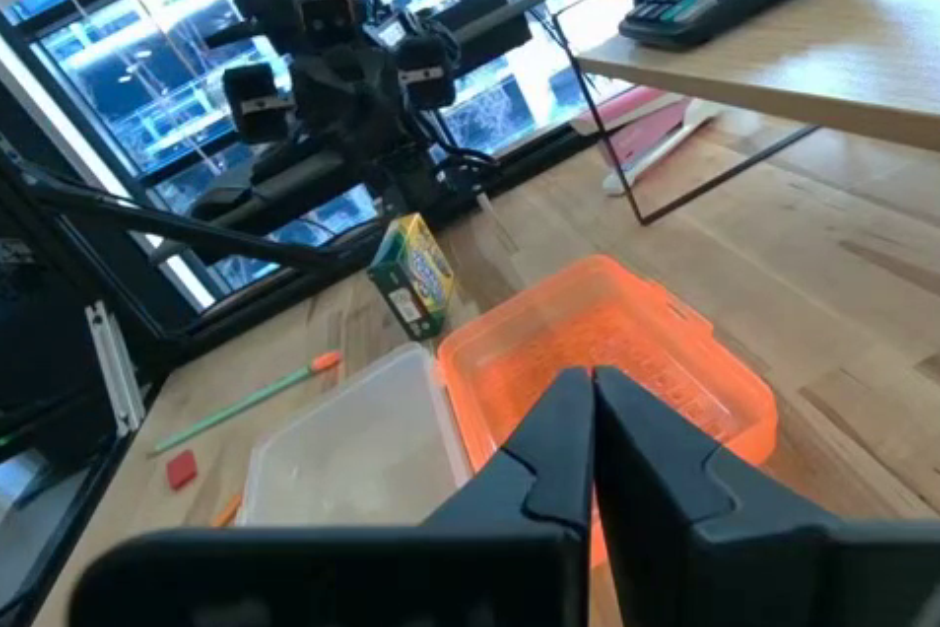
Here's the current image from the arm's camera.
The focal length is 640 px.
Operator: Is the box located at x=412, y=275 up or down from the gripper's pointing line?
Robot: Down
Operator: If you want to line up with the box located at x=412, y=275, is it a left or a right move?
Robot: left
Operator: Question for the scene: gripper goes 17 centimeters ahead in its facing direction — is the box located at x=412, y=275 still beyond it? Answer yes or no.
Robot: Yes
